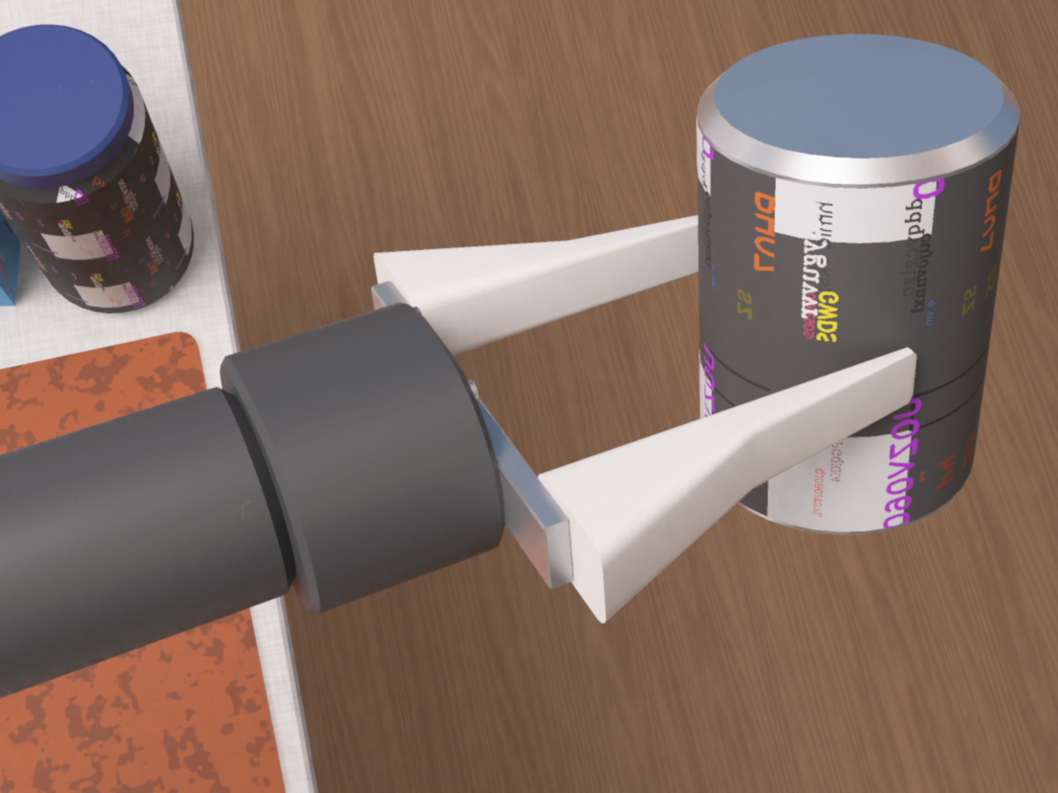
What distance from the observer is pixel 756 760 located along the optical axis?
1.48m

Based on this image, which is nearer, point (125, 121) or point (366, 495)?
point (366, 495)

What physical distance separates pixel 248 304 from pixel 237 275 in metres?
0.04

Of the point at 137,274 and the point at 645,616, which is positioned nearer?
the point at 137,274

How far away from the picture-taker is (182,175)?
74.4cm

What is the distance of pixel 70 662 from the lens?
0.988 feet

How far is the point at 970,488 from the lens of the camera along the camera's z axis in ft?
5.21

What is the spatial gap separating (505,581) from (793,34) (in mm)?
758

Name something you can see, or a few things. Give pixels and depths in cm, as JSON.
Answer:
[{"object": "can", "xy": [854, 257], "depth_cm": 32.3}]

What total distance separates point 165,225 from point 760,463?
1.386ft

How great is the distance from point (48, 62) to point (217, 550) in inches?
14.30

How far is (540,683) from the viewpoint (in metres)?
1.50

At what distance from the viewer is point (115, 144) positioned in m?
0.59

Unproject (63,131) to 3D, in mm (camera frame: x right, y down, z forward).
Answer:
(-188, -107, 584)

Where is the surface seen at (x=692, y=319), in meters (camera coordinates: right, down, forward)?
(0.185, -0.087, 1.634)

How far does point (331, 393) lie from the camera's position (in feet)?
1.01

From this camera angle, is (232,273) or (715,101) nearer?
(715,101)

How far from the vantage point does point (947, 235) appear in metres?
0.32
